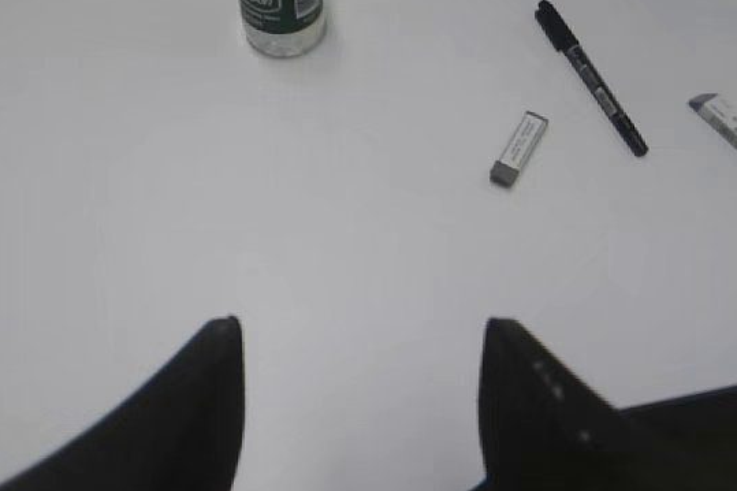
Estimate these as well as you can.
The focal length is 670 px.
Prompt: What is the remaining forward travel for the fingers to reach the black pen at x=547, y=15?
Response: 39.9 cm

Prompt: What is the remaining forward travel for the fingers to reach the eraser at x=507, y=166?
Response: 29.3 cm

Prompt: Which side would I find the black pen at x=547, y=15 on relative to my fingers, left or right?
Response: Right

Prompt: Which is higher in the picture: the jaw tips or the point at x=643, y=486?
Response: The jaw tips

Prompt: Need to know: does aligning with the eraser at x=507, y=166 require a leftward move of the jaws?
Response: No

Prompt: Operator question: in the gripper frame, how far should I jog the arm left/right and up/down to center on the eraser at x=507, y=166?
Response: 9.6 cm right / 6.5 cm down

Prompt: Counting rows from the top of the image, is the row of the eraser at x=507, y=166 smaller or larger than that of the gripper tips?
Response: Smaller

